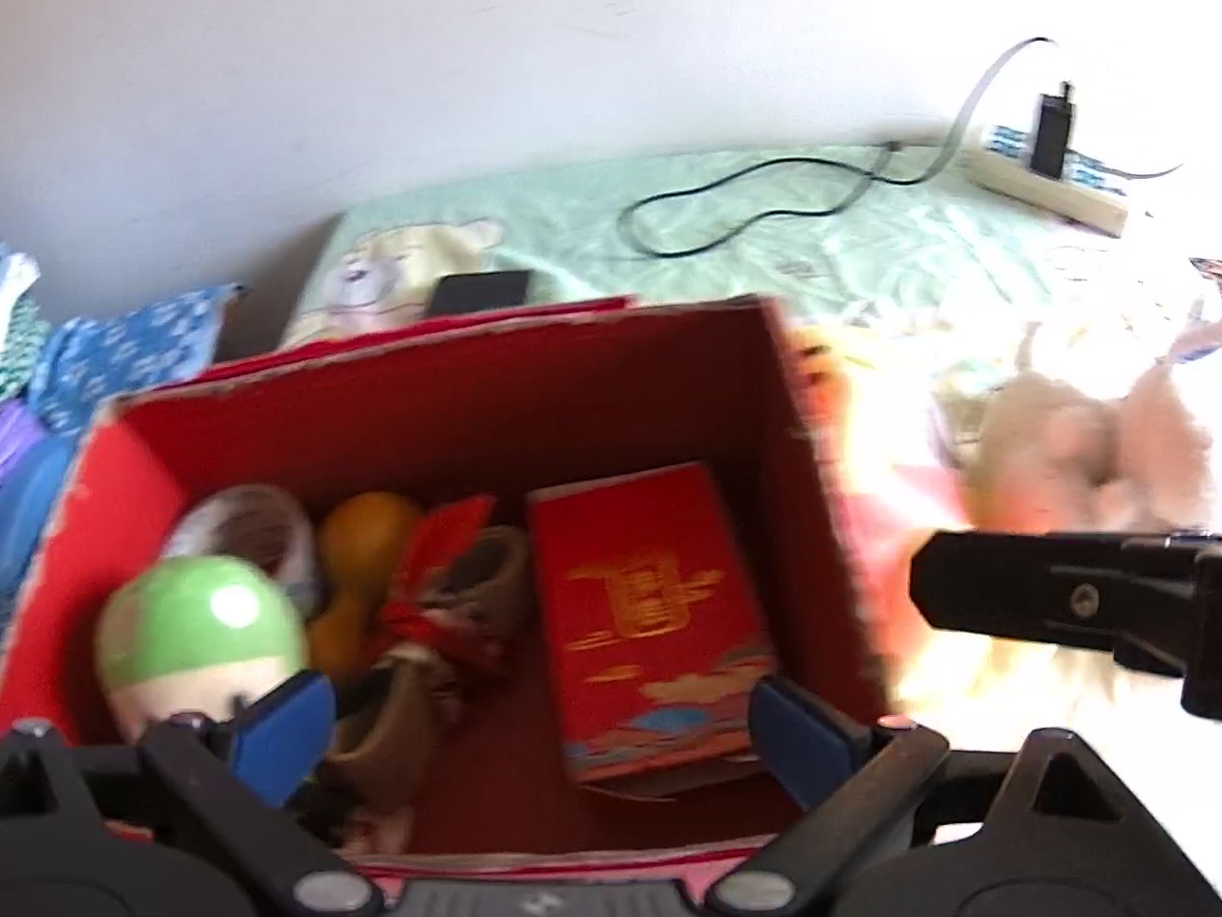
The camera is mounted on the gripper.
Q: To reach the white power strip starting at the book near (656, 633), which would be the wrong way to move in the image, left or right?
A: left
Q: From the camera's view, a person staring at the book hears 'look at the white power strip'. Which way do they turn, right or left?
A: right
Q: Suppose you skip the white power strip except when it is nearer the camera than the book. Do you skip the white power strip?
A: yes
